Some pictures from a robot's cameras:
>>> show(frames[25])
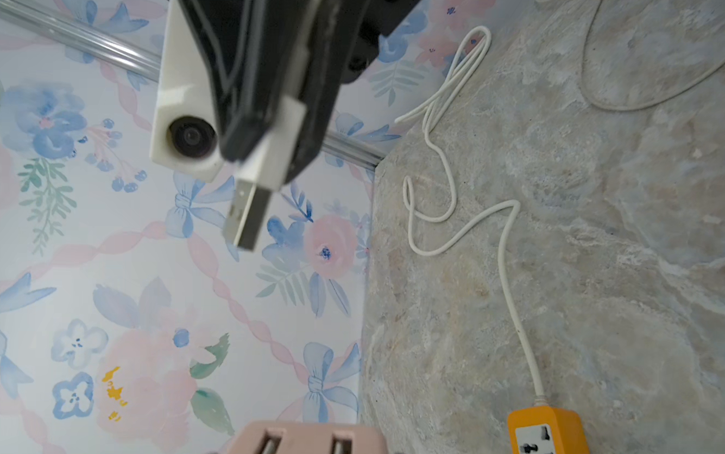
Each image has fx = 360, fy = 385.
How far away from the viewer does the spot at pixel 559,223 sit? Around 419 mm
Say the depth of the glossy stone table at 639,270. Around 340 mm
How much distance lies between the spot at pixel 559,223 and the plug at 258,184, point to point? Around 413 mm
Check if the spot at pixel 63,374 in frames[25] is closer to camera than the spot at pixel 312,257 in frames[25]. Yes
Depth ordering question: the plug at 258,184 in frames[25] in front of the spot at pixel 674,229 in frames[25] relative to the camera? Yes
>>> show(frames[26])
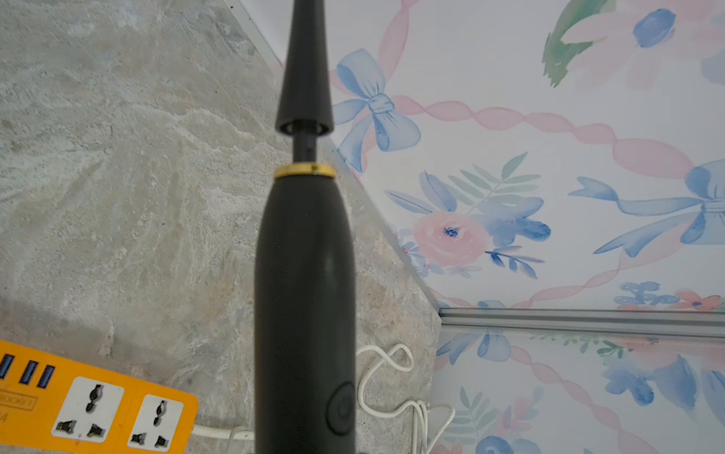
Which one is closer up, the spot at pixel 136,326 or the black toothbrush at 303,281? The black toothbrush at 303,281
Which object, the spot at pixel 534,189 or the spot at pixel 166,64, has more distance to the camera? The spot at pixel 534,189
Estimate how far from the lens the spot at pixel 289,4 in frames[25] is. Around 69 mm
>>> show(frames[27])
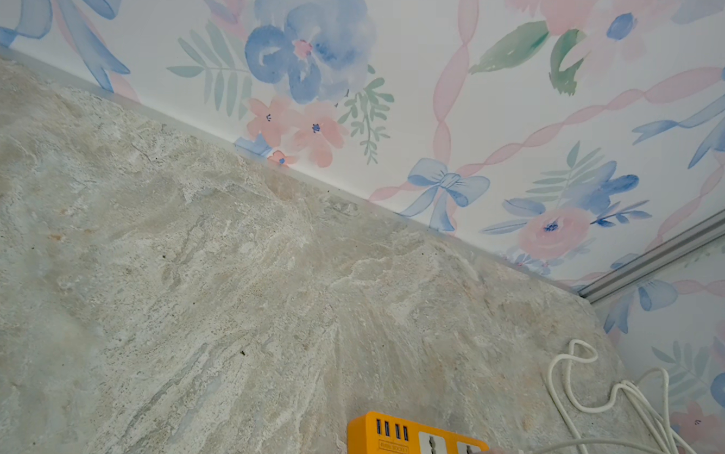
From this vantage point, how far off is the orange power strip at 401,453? Around 326 mm
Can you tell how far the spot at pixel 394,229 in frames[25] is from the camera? Around 714 mm
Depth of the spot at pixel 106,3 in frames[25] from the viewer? Around 622 mm
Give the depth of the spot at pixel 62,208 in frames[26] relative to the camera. Around 228 mm
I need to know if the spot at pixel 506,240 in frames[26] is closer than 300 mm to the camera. No
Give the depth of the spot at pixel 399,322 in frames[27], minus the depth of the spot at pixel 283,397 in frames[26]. 404 mm
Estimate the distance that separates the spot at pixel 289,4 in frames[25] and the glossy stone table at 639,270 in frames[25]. Around 368 mm
